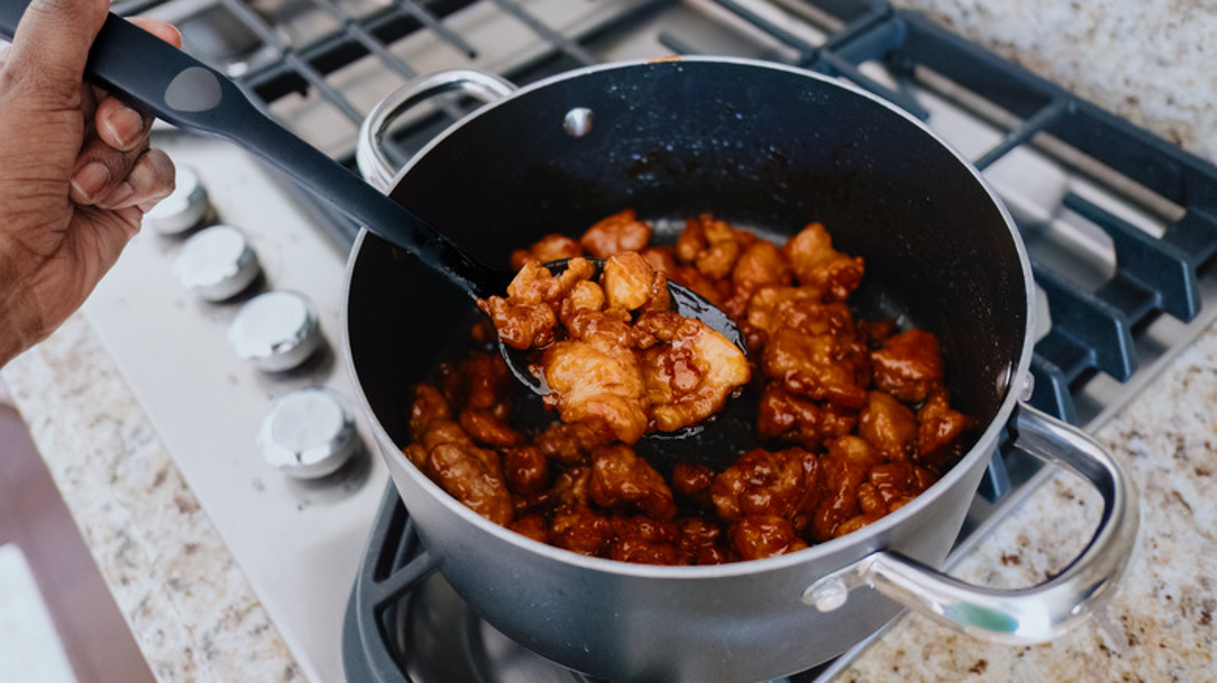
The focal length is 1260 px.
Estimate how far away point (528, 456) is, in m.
0.568
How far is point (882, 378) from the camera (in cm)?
60.1
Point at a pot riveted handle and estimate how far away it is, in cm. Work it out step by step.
Location: (1013, 604)
Opposite edges: (823, 610), (1135, 498)
Apparent span = sqrt((1135 - 823)**2 + (610 - 498)**2) = 331 px
Real span ~ 10.7 cm
Depth = focal length * real span / apparent span = 1260 * 10.7 / 331 = 40.7 cm
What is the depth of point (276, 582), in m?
0.552
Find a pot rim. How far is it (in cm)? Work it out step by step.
Location: (749, 566)
Opposite edges: (347, 356), (1030, 375)
Apparent span = sqrt((1030 - 347)**2 + (375 - 356)**2) = 683 px
Real span ~ 22.4 cm
Depth = focal length * real span / apparent span = 1260 * 22.4 / 683 = 41.3 cm
